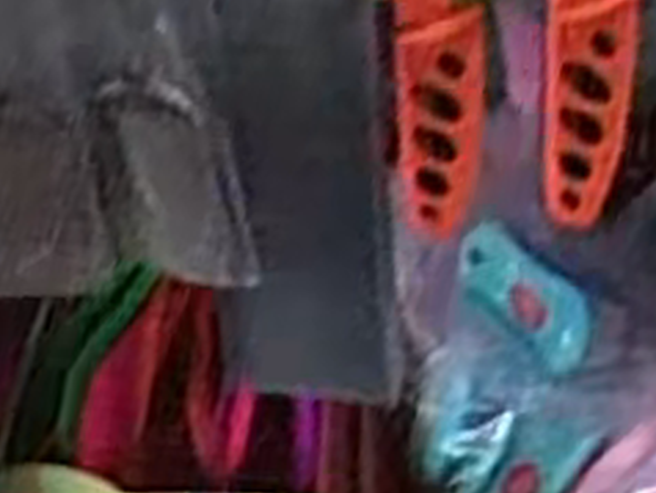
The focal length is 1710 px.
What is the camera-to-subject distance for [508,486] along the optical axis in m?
0.914

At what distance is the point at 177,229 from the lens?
0.716 m

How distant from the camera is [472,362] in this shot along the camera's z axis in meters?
0.914

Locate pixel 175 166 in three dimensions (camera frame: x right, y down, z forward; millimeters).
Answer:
(-62, -32, 695)

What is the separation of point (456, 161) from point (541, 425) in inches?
10.58

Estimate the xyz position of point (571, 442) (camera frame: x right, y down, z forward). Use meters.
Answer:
(0.127, 0.101, 0.894)

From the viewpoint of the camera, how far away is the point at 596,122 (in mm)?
657

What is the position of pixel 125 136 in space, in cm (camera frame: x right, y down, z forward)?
(-8.1, -4.4, 68.5)

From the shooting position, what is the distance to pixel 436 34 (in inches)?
24.56

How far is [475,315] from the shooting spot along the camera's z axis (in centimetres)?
92.0

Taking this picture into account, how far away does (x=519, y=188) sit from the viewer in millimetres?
1000

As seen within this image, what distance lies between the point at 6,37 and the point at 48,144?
0.053 meters

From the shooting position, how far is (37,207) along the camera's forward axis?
704mm

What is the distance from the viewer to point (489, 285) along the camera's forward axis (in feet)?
3.011
